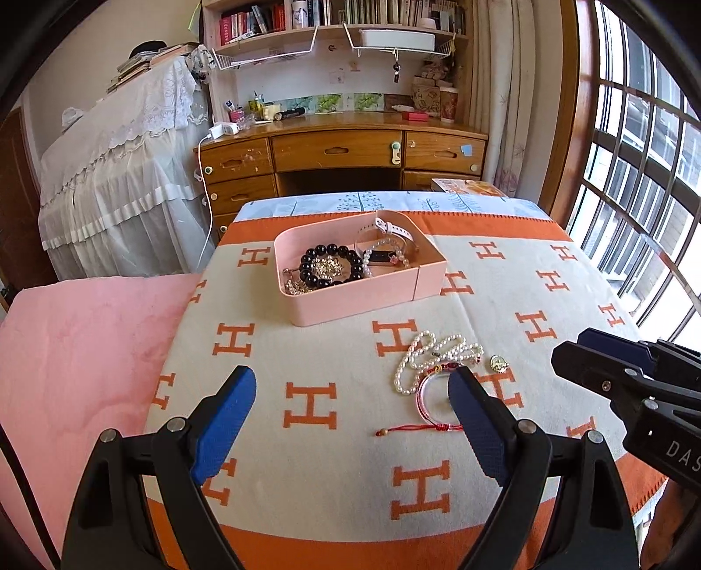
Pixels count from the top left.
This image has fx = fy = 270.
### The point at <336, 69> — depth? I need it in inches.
~40.4 in.

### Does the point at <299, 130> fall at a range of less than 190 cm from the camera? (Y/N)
Y.

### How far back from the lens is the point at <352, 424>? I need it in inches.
~8.1 in.

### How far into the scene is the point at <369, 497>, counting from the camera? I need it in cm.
~16.1 cm.

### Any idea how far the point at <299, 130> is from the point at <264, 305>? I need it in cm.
~81.8 cm.

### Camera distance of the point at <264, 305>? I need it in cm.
~30.6 cm.

